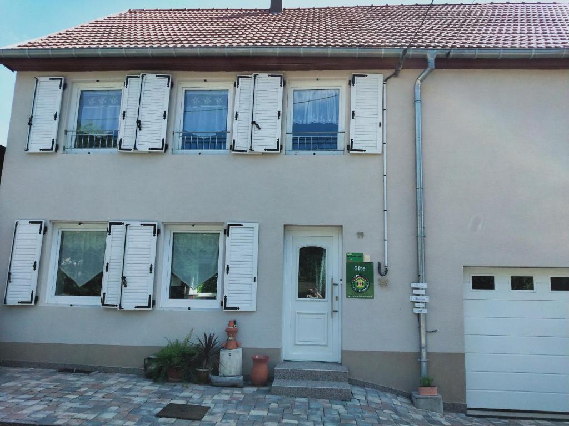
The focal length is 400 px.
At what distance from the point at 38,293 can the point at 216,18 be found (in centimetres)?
634

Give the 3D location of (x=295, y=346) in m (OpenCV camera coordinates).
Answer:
(0.17, 2.04, 6.00)

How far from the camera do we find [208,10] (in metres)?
9.16

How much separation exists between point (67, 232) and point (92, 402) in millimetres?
2935

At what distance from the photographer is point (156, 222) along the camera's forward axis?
6152 millimetres

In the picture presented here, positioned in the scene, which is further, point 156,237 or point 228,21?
point 228,21

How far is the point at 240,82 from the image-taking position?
21.3ft

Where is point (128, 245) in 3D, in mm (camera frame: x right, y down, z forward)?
(-2408, 502, 6105)

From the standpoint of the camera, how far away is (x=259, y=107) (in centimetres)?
636

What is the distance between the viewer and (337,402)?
5055mm

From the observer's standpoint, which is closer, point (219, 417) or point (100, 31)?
point (219, 417)

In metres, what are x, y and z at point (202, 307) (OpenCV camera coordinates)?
(-1.26, 1.45, 6.06)

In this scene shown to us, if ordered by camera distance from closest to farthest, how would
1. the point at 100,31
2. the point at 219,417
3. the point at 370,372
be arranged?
1. the point at 219,417
2. the point at 370,372
3. the point at 100,31

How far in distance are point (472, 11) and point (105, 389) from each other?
31.8ft

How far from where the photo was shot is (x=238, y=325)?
592 cm

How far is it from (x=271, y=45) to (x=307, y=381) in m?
5.07

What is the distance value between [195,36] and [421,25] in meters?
4.04

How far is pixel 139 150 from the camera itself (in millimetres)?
6297

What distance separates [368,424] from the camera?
14.6 feet

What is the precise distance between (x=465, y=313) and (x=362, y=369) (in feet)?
5.73

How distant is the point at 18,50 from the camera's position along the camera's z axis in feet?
21.2

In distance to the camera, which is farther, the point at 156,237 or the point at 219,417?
the point at 156,237

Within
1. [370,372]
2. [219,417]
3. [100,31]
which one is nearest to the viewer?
[219,417]
